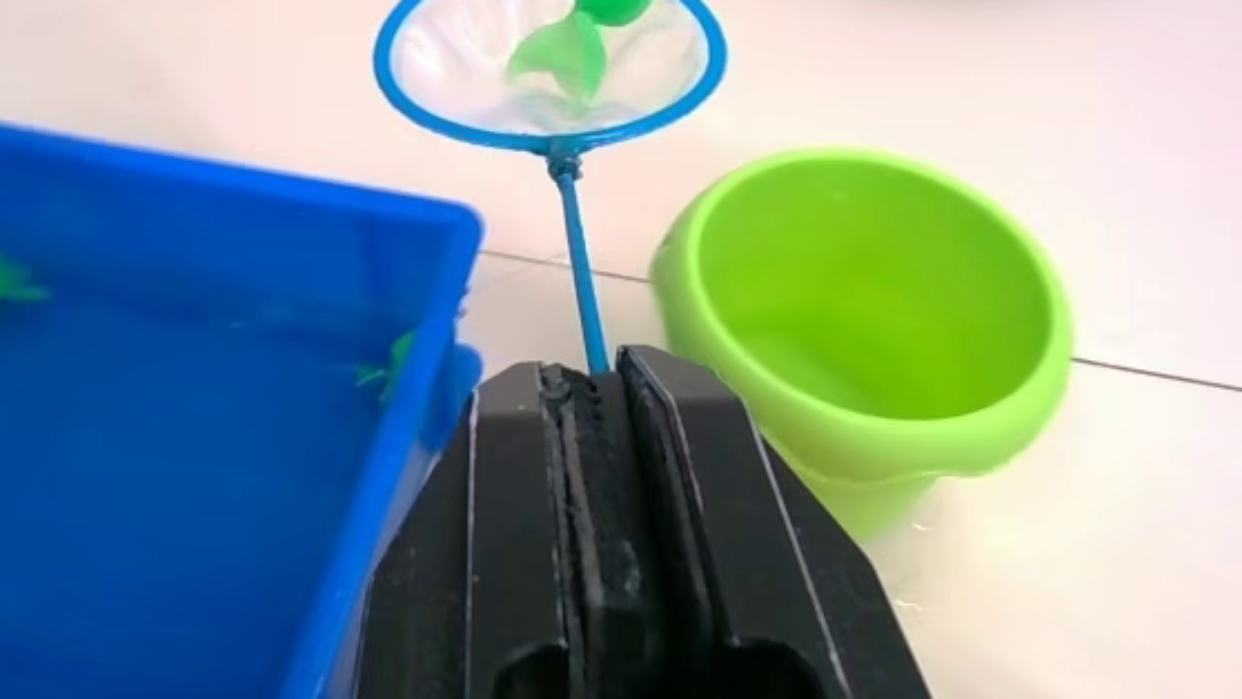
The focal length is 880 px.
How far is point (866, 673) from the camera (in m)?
0.058
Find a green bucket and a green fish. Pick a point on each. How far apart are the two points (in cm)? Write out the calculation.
Green bucket: pixel (862, 328), depth ≈ 30.6 cm
Green fish: pixel (586, 7), depth ≈ 19.2 cm
Difference across the image ≈ 12.2 cm
Depth difference = 30.6 − 19.2 = 11.4 cm
Total distance = √(difference across the image² + depth difference²) = √(12.2² + 11.4²) = 16.7 cm
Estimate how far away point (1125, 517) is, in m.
0.305
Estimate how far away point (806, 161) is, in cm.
26.8
